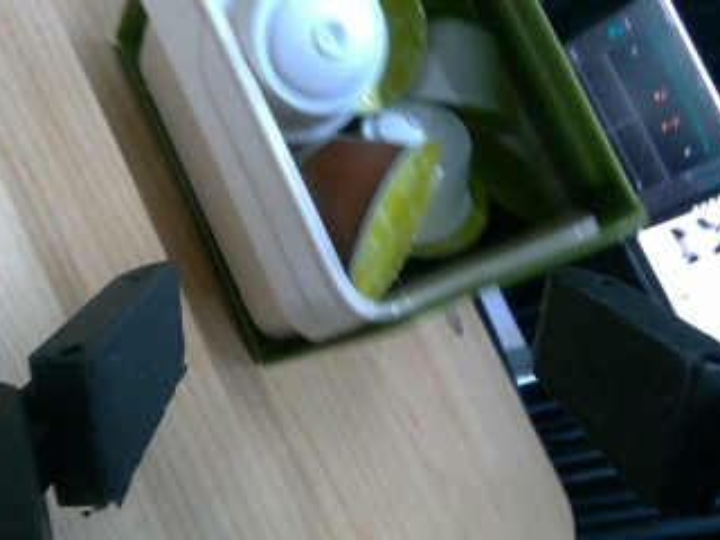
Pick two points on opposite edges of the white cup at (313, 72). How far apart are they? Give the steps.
True size ≈ 3.4 cm
Edge pixels: (255, 72), (381, 72)
Size in pixels = 381 − 255 = 126 px
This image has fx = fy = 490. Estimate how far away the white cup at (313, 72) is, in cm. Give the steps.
Distance from the camera = focal length × true size / size in pixels = 490 × 3.4 / 126 = 13.2 cm
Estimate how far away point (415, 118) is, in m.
0.15
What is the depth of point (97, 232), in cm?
14.7
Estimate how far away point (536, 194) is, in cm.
14.4
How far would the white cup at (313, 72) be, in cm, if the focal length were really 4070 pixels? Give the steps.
Distance from the camera = focal length × true size / size in pixels = 4070 × 3.4 / 126 = 109.8 cm
